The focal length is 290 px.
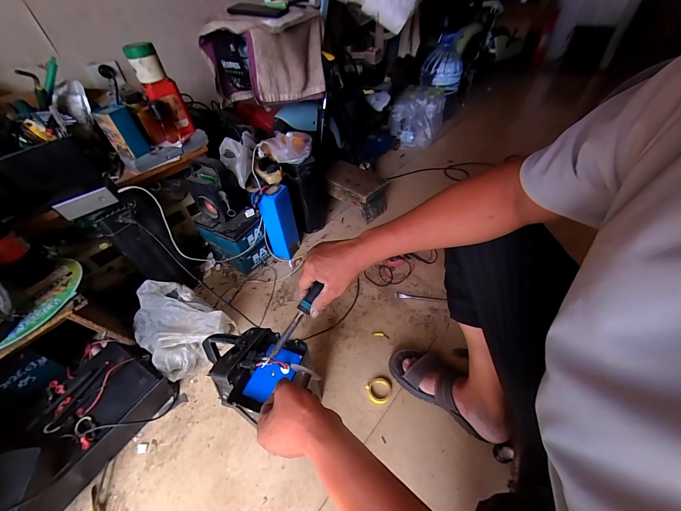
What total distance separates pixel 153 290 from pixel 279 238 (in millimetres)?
423

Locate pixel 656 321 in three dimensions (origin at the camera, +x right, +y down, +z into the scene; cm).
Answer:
(20.3, 4.2, 18.4)

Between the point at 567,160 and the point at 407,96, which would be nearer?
the point at 567,160

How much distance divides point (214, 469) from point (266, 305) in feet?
1.45

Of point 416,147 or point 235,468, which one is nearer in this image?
point 235,468

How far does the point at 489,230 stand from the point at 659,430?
0.28m

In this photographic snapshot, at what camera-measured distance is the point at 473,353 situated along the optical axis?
0.56 meters

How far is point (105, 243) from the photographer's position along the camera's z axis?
856 millimetres

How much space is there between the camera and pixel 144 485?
638mm

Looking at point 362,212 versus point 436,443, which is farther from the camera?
point 362,212

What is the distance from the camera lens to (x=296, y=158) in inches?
38.83

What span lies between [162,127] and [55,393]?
0.76 meters

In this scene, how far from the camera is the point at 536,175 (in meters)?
0.33

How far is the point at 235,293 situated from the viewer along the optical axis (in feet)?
3.25

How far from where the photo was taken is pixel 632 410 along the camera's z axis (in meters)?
0.17

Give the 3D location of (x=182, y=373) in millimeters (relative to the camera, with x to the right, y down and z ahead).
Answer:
(-418, 312, 758)

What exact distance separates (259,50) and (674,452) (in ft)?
3.42

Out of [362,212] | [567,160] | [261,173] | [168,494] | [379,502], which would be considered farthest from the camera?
[362,212]

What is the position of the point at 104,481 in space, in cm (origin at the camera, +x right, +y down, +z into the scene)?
(-53.4, 51.0, 64.7)

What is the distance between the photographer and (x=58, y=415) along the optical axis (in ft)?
2.14

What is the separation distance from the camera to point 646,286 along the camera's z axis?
0.617 feet

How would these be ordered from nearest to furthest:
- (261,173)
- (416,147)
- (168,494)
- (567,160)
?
(567,160), (168,494), (261,173), (416,147)

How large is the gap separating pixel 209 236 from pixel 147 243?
19.2cm
